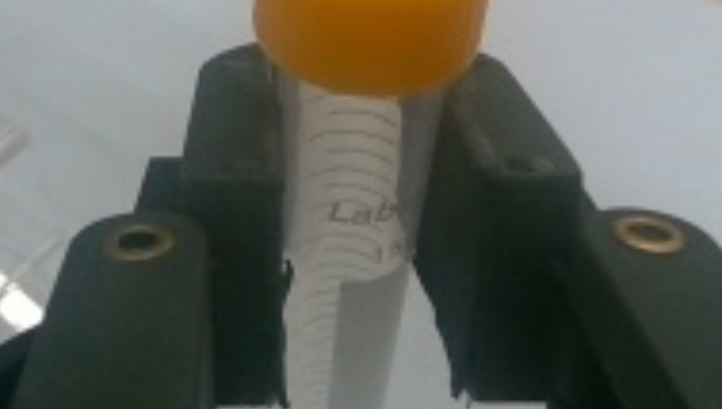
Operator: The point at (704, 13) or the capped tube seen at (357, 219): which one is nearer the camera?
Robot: The capped tube seen at (357, 219).
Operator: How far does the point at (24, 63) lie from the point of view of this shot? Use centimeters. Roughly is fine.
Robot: 28cm.
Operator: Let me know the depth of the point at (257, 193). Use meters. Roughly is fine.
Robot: 0.07m.
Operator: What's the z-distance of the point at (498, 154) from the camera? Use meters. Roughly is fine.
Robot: 0.08m.
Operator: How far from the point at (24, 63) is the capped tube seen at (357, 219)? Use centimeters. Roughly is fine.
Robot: 23cm.
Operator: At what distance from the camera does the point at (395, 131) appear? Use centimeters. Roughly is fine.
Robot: 7cm.
